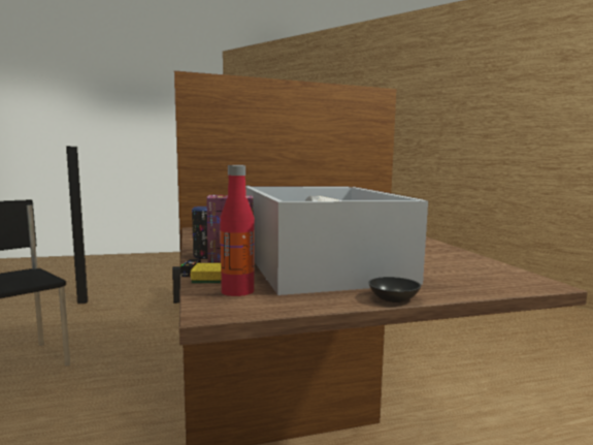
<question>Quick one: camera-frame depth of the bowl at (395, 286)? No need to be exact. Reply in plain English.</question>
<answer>I'd say 820 millimetres.</answer>
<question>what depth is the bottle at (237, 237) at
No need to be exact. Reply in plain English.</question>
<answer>785 millimetres from the camera.</answer>
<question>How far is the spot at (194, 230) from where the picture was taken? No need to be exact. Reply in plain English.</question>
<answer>Approximately 1084 millimetres.</answer>
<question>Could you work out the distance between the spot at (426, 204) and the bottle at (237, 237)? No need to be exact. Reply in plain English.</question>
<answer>About 371 millimetres apart.</answer>
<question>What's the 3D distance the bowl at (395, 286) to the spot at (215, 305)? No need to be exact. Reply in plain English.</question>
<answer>Just about 330 millimetres.</answer>
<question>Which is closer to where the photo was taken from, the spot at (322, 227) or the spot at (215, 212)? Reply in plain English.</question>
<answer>the spot at (322, 227)</answer>
